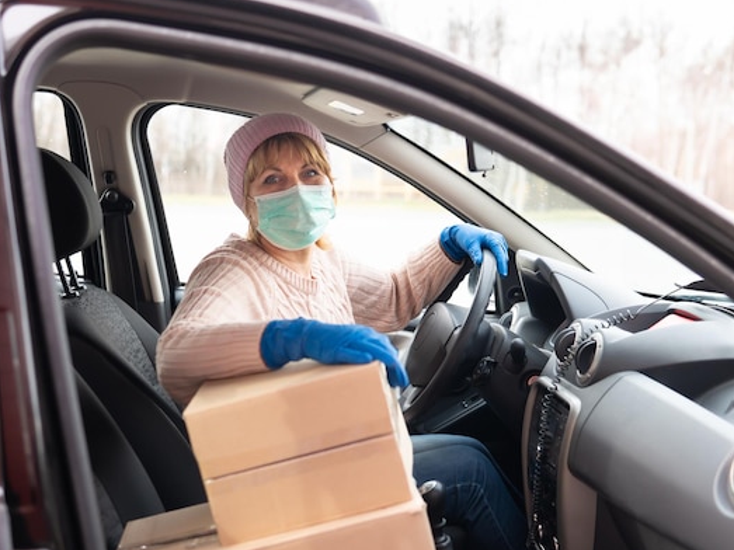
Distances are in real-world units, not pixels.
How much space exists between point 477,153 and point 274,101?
75cm

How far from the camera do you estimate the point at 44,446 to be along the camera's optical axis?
2.98 ft

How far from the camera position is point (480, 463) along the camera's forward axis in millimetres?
2048

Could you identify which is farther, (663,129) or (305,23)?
(663,129)

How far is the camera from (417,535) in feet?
4.13

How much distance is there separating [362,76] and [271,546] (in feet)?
2.23

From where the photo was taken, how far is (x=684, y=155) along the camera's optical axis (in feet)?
25.4

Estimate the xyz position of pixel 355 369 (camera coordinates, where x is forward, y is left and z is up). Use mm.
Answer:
(1224, 16, -138)

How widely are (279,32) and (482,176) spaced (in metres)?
1.74

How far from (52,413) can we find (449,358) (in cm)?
132

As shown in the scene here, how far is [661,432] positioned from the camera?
1.59 metres

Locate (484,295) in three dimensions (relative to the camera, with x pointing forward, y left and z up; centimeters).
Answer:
(202, -28, -5)

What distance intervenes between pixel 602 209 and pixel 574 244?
1.55m

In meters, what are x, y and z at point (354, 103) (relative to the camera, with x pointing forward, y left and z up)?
(2.24, 0.03, 0.46)

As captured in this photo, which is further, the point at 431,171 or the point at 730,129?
the point at 730,129

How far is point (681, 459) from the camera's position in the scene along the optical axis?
4.97ft

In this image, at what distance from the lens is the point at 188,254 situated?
11.0 ft

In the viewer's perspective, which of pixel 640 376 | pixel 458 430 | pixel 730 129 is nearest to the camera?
pixel 640 376

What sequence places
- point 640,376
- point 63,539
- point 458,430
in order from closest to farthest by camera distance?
point 63,539 < point 640,376 < point 458,430

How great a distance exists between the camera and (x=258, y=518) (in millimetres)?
1236

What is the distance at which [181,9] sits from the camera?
3.12ft

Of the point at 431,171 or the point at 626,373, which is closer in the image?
the point at 626,373

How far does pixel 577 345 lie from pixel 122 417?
3.46 feet
